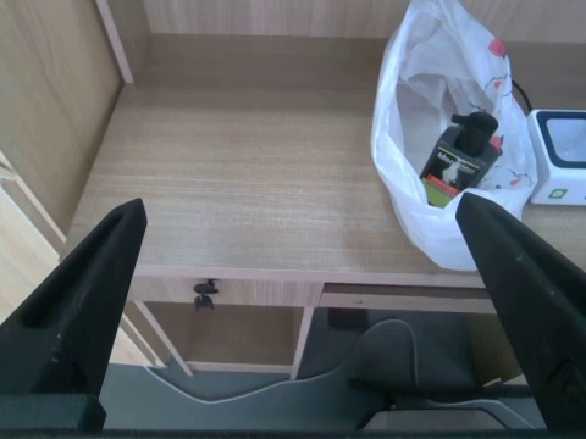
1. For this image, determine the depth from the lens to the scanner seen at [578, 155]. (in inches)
20.3 inches
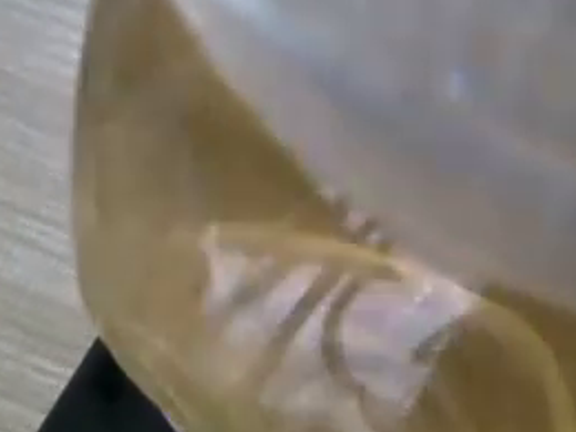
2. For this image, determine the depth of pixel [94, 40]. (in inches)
8.2 inches
